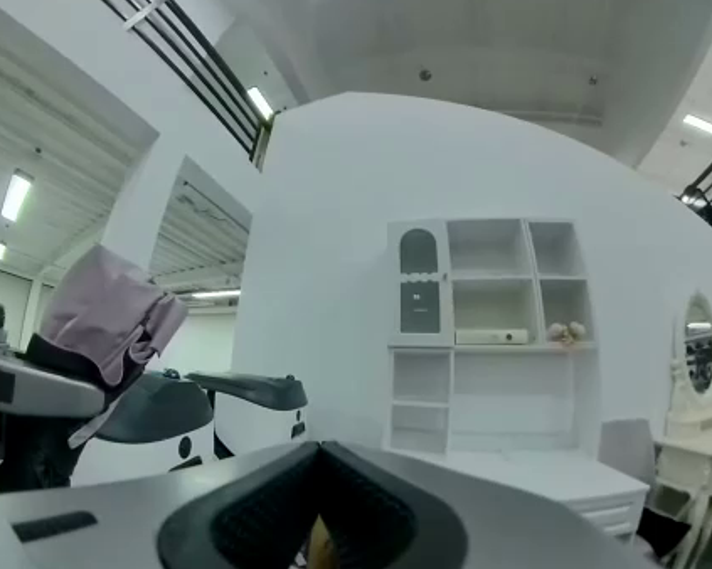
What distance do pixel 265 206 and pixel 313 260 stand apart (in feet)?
2.444

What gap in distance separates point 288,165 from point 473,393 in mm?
2125

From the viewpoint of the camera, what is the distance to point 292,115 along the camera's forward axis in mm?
2336

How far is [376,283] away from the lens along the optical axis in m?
1.489

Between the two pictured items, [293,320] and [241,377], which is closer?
[241,377]

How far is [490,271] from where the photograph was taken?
1343 millimetres

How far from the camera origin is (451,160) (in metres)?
1.623

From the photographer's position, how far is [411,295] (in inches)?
46.24

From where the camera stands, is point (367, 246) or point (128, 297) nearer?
point (128, 297)

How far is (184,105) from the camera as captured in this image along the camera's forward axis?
132.7cm

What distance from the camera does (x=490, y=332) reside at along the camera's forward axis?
1036 millimetres

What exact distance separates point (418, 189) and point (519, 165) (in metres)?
0.689

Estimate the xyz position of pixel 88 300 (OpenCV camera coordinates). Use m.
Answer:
(-0.167, 0.004, 0.109)

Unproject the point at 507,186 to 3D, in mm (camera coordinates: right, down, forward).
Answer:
(935, -619, 1468)

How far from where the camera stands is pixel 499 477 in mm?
735

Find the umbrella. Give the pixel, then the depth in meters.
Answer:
(103, 317), 0.113 meters

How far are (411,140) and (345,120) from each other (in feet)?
2.152

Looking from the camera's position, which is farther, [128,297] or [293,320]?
[293,320]
